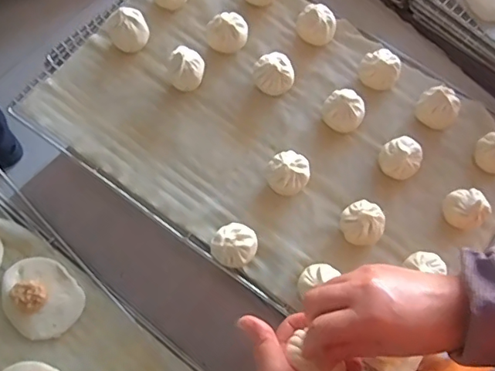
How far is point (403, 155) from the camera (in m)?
0.622
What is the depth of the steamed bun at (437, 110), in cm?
66.1
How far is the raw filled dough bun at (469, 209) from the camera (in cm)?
62.5
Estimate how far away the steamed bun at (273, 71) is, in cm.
66.9
